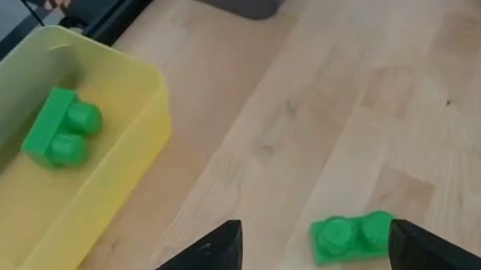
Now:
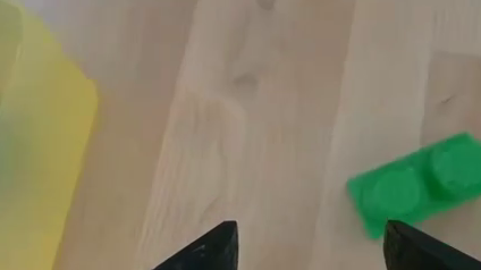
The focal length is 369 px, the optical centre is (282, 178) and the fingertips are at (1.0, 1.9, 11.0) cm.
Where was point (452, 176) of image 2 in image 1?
[373, 234]
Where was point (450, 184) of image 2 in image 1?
[372, 239]
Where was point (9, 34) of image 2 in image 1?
[145, 84]
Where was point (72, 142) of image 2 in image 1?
[149, 154]
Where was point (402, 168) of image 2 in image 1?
[345, 220]
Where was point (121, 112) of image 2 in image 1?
[182, 146]
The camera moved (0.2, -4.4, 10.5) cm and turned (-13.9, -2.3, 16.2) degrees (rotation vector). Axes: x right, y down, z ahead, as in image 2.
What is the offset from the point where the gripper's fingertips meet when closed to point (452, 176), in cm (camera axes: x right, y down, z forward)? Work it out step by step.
Match in image 1: (373, 234)
Lens distortion: small
Without the rotation = (373, 234) rotated by (13.9, 2.3, -16.2) degrees = (388, 115)
Disparity in x = 388 − 452 = -64 px
Pixels from centre = 388 − 282 = 106 px
Depth = (focal length × move right − pixels from centre × move ahead) ÷ disparity = (369 × 0.2 − 106 × 10.5) ÷ (-64) = (73.8 − 1113) ÷ (-64) = -1039.2 ÷ (-64) = 16.2 cm
Right of the camera = (x − centre x) × depth ÷ focal length = (452 − 282) × 16.2 ÷ 369 = 7.5 cm
Down from the camera = (y − centre y) × depth ÷ focal length = (176 − 178) × 16.2 ÷ 369 = -0.1 cm
From the fingertips = (right, down, depth) − fingertips = (7.5, -0.1, 16.2) − (1.0, 1.9, 11.0) = (6.5, -2.0, 5.2) cm
Between the fingers? no
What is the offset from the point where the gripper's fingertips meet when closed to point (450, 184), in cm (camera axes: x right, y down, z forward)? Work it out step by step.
Match in image 1: (372, 239)
Lens distortion: small
Without the rotation = (372, 239) rotated by (13.9, 2.3, -16.2) degrees = (388, 120)
Disparity in y = 120 − 184 = -64 px
Pixels from centre = 120 − 178 = -58 px
Depth = (focal length × move down − pixels from centre × move ahead) ÷ disparity = (369 × (-4.4) − (-58) × 10.5) ÷ (-64) = (-1623.6 − (-609)) ÷ (-64) = -1014.6 ÷ (-64) = 15.9 cm
Right of the camera = (x − centre x) × depth ÷ focal length = (450 − 282) × 15.9 ÷ 369 = 7.2 cm
Down from the camera = (y − centre y) × depth ÷ focal length = (184 − 178) × 15.9 ÷ 369 = 0.3 cm
From the fingertips = (right, down, depth) − fingertips = (7.2, 0.3, 15.9) − (1.0, 1.9, 11.0) = (6.2, -1.6, 4.9) cm
Between the fingers? no
